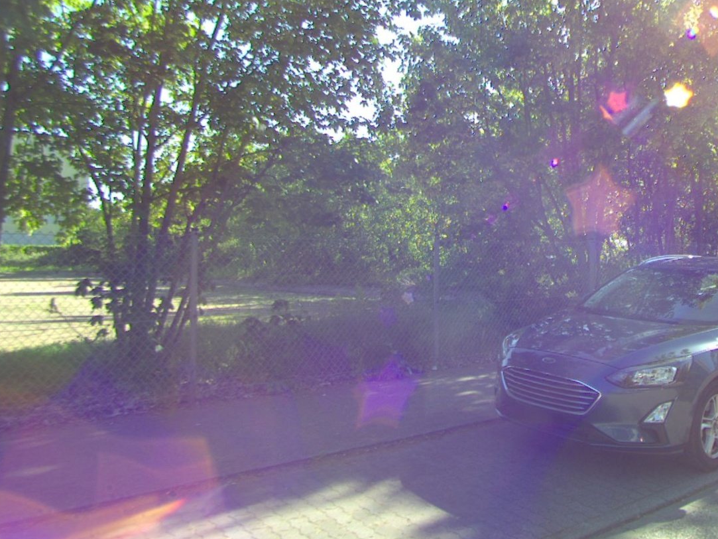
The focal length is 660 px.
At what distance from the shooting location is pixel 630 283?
571 centimetres

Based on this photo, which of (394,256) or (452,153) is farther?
(394,256)

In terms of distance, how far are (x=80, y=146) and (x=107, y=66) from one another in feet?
6.30

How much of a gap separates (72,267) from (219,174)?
66.9 meters

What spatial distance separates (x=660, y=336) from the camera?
4.62m

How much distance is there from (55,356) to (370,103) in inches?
181

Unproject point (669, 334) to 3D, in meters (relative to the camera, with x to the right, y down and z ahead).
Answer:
(2.25, 0.46, 4.54)

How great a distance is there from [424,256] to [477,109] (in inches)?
744

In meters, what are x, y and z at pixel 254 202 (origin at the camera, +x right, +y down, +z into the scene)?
(-1.17, -0.75, 7.81)

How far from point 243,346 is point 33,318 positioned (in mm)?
11316

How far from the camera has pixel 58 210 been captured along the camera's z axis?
9515 mm

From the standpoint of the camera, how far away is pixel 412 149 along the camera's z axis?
11872 millimetres

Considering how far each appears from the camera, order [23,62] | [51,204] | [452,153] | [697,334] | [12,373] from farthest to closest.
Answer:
[452,153], [51,204], [23,62], [12,373], [697,334]

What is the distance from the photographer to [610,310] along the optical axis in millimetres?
5541

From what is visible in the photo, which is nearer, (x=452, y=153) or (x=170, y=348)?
(x=170, y=348)

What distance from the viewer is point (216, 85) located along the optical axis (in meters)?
7.76

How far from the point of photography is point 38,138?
7.20 metres

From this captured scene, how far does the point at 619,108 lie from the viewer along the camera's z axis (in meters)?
9.24

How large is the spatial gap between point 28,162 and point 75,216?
1.08m

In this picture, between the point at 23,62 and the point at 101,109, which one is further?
the point at 101,109

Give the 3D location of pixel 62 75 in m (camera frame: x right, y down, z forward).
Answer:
(-3.10, -1.99, 7.42)

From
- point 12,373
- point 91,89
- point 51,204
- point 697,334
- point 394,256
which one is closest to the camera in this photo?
point 697,334

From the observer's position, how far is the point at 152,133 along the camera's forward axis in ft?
27.2
